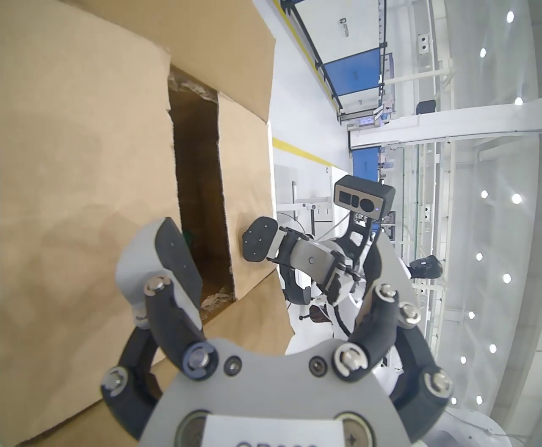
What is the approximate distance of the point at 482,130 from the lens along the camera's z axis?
153.01 inches

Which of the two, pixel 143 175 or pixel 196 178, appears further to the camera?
pixel 196 178

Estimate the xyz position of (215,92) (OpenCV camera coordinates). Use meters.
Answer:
(-0.063, -0.137, 0.207)

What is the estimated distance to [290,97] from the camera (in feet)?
8.199

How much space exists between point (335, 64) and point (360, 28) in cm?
83.3

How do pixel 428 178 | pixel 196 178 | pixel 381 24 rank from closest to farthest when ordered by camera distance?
pixel 196 178, pixel 381 24, pixel 428 178

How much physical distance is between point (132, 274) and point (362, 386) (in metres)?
0.088

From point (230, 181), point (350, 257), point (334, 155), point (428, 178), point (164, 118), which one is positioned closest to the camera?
point (164, 118)

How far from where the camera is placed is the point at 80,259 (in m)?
0.106

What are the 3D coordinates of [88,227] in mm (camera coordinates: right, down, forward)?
(-106, 2, 109)

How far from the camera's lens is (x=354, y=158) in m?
5.972

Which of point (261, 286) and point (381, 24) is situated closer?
point (261, 286)

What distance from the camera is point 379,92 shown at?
4135 mm

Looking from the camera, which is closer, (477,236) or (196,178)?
(196,178)

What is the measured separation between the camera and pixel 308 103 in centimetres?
311.0

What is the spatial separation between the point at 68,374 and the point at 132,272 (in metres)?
0.090

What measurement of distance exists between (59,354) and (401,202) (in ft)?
23.426

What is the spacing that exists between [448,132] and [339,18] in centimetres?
362.9

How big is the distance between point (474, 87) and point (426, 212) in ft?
10.566

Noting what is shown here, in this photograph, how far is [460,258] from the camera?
5.520 metres

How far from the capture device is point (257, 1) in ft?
5.731

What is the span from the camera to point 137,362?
0.072 m

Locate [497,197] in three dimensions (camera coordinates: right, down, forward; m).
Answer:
(5.637, -0.654, 4.745)
